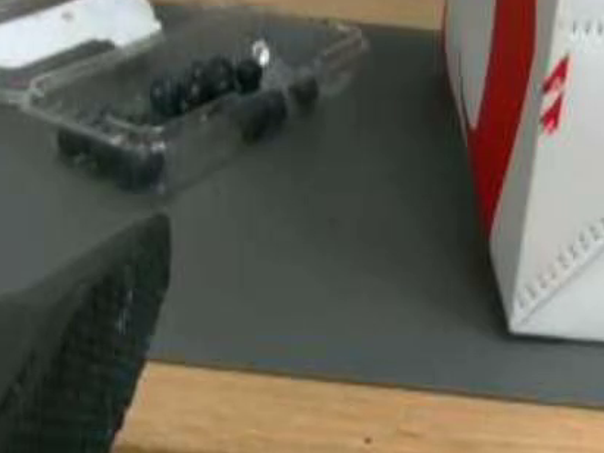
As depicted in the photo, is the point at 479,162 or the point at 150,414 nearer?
the point at 150,414

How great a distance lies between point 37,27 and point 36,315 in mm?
421

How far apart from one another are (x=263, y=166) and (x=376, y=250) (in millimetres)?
97

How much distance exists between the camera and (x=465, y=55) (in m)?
0.36

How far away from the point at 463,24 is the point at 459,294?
115 mm

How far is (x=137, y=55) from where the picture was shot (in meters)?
0.51

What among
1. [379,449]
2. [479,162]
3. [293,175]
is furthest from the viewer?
[293,175]

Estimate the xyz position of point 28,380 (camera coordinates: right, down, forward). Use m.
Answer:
(-0.030, 0.013, 0.086)

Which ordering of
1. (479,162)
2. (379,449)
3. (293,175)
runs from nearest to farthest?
1. (379,449)
2. (479,162)
3. (293,175)

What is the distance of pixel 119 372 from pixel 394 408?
16.6 cm

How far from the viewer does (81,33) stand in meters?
0.49

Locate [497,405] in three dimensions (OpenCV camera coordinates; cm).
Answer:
(7.3, 5.0, 25.9)

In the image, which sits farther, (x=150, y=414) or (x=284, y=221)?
(x=284, y=221)

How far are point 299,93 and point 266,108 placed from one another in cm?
3.6

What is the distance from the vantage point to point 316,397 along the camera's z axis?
0.871 ft

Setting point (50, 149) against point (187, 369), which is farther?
point (50, 149)

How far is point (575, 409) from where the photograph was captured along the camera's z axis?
25.5 cm

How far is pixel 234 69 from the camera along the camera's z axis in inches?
19.16

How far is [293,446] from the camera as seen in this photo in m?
0.25

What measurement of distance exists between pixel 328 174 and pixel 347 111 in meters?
0.08

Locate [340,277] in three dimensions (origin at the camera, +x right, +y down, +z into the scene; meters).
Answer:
(0.018, 0.017, 0.326)

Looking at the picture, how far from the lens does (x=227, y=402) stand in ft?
0.87

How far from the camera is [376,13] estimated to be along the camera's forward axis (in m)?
0.66
